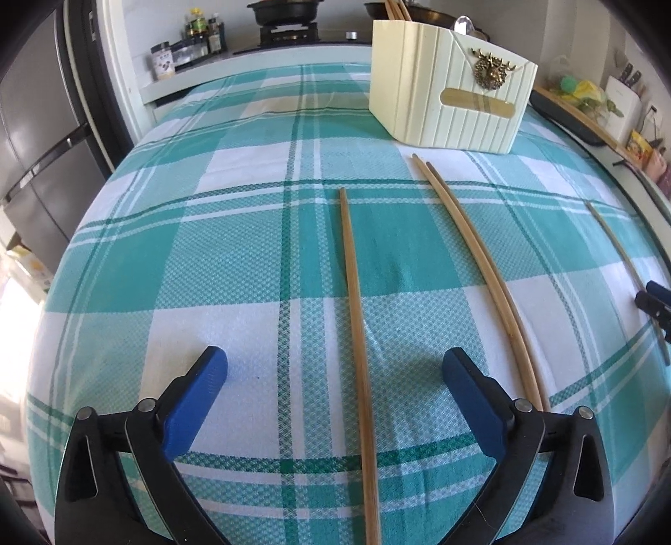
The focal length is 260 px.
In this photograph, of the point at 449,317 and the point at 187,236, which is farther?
the point at 187,236

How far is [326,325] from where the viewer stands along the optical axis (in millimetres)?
121

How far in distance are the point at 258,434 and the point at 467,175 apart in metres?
0.24

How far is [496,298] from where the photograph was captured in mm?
126

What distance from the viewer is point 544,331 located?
113mm

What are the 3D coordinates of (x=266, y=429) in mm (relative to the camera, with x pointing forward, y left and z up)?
(93, 28, -64)

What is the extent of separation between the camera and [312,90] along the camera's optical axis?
1.093ft

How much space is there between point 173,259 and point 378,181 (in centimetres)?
15.5

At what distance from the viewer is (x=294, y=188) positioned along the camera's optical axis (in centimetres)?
17.9

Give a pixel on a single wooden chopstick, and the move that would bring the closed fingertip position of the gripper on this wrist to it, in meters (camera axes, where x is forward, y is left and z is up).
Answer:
(357, 319), offset (-0.008, -0.012, 0.015)

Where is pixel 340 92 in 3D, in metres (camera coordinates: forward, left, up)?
(0.324, -0.011, 0.283)

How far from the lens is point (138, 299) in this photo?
0.419 ft

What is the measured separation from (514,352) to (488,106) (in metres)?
0.22

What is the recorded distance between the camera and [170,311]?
0.12 m

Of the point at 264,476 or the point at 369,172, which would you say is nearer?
the point at 264,476

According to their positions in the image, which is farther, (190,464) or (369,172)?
(369,172)

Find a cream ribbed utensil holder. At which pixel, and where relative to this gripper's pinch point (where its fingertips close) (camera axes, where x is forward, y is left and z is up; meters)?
(453,97), offset (0.043, -0.109, 0.198)

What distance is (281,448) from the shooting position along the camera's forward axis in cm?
8.8

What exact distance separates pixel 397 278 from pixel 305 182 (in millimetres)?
101

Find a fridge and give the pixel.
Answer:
[38, 138]
